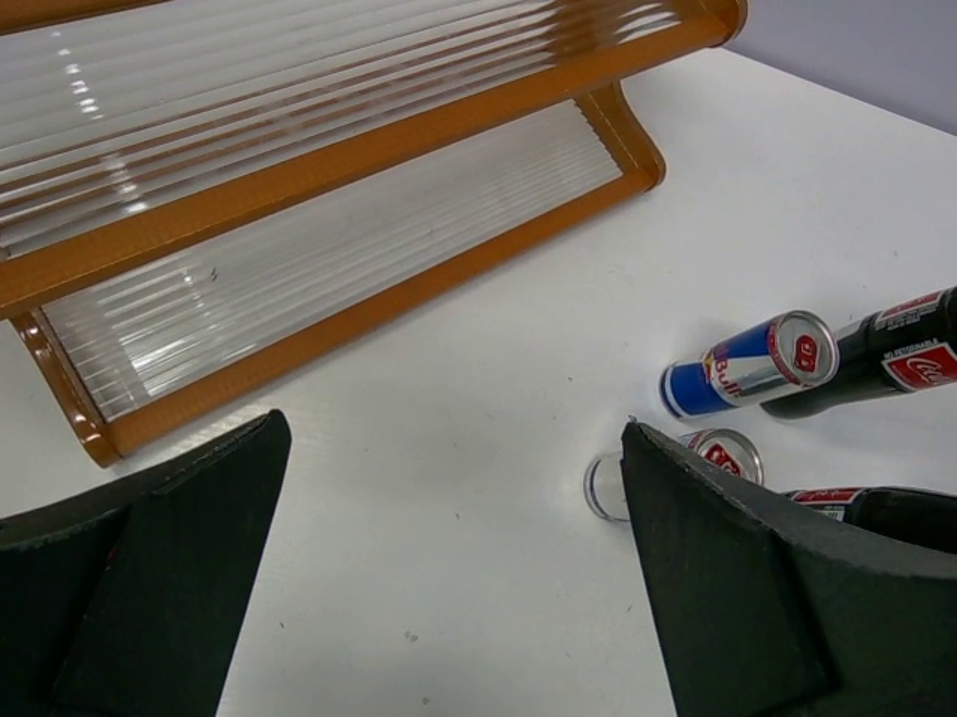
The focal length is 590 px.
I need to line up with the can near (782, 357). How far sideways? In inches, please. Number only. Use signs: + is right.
7.9

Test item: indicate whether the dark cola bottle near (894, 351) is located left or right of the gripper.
right

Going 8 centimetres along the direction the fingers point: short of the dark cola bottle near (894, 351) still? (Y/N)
Y

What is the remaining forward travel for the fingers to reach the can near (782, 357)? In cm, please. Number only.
16.3

